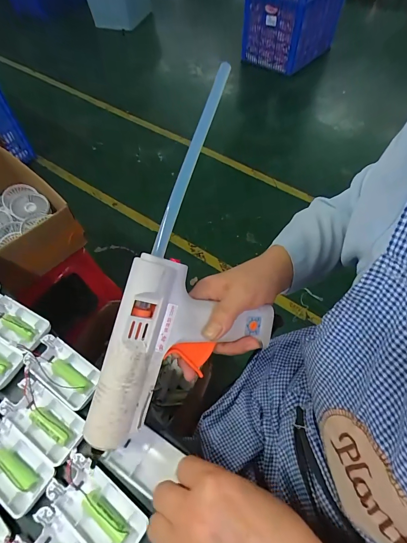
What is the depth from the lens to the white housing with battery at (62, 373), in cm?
34.9
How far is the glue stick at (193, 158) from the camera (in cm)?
28.8
